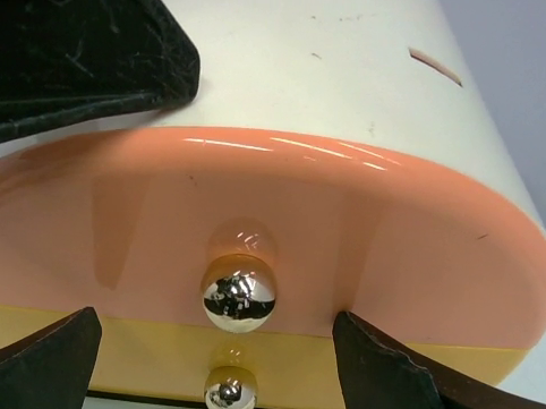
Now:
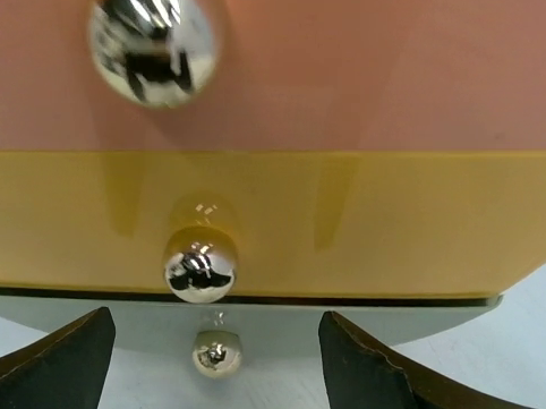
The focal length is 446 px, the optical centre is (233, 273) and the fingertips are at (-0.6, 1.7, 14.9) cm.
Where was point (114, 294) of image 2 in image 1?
[145, 397]
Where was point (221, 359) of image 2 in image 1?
out of view
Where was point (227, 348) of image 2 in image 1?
out of view
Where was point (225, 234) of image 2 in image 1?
[250, 372]
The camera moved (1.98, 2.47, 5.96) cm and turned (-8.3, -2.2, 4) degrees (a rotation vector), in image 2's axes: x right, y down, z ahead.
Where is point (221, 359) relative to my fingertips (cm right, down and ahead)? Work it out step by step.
Same point in image 1: out of view, so can't triangulate
Depth by eye ≈ 19.4 cm
Right of the camera = (x - centre x) * depth / focal length = (221 - 233) * 19.4 / 446 = -0.5 cm
Down from the camera = (y - centre y) * depth / focal length = (359 - 273) * 19.4 / 446 = 3.7 cm
From the fingertips = (right, down, depth) - fingertips = (-0.5, 3.7, 19.4) - (-0.6, 1.7, 14.9) = (0.1, 2.0, 4.5) cm
Between the fingers? no
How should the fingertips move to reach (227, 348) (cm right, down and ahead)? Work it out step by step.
Same point in image 1: out of view, so can't triangulate
Depth by eye ≈ 19.3 cm
Right of the camera = (x - centre x) * depth / focal length = (227 - 233) * 19.3 / 446 = -0.3 cm
Down from the camera = (y - centre y) * depth / focal length = (348 - 273) * 19.3 / 446 = 3.2 cm
From the fingertips = (right, down, depth) - fingertips = (-0.3, 3.2, 19.3) - (-0.6, 1.7, 14.9) = (0.3, 1.5, 4.4) cm
Between the fingers? no
